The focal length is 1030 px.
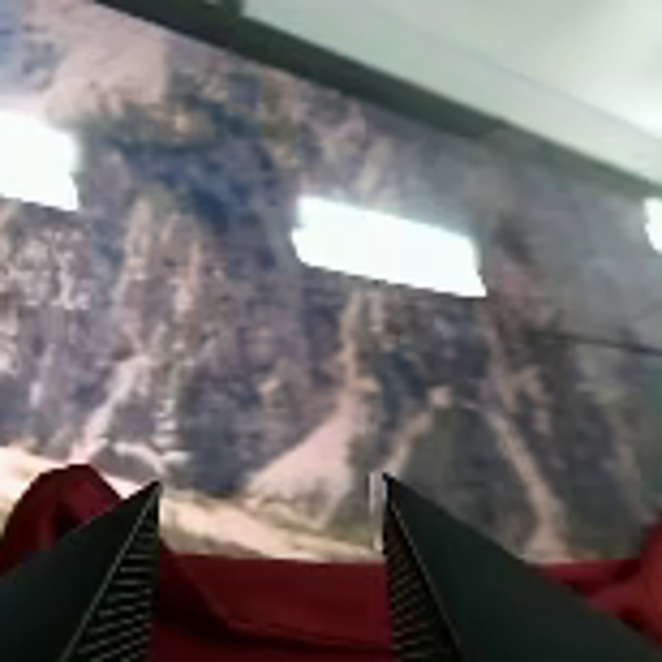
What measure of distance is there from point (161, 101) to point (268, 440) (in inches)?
9.51

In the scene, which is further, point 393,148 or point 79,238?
point 393,148

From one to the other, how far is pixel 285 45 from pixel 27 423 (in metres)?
0.43

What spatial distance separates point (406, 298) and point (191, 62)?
0.715 feet

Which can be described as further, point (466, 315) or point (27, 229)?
point (466, 315)

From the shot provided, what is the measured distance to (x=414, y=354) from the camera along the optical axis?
0.69 metres

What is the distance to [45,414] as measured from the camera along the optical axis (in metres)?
0.47

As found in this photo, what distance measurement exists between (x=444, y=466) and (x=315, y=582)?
163 millimetres

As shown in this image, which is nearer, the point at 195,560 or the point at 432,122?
the point at 195,560

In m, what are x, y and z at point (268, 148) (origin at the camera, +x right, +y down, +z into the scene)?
(-0.043, -0.125, 0.707)

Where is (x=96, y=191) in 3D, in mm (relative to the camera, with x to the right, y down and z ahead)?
(-131, -78, 574)

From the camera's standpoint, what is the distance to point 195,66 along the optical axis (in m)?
0.70

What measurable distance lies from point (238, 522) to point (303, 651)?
0.240 feet

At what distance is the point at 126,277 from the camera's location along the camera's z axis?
554mm

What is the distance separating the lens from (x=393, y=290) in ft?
2.33

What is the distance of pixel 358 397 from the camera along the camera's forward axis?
2.054 feet

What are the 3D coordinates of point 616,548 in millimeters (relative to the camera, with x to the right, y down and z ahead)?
(196, 150, 720)

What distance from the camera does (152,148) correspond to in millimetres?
628

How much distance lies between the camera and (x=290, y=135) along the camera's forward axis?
733 millimetres

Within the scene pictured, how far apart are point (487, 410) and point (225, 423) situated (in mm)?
230

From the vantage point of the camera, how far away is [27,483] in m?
0.45
